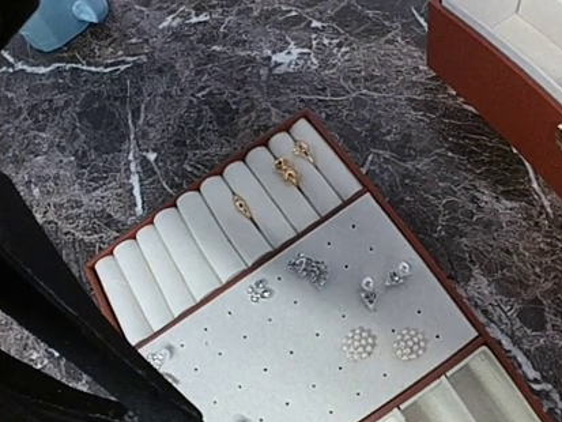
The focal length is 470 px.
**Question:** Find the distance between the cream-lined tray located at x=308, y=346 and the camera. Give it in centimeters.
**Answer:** About 20.6 cm

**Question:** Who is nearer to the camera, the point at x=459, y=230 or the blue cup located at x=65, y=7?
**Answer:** The point at x=459, y=230

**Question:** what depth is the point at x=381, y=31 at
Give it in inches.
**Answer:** About 11.7 in

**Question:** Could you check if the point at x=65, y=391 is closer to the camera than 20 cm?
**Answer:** Yes

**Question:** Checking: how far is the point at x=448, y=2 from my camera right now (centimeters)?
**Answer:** About 21.8 cm

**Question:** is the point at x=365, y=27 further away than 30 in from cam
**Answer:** No

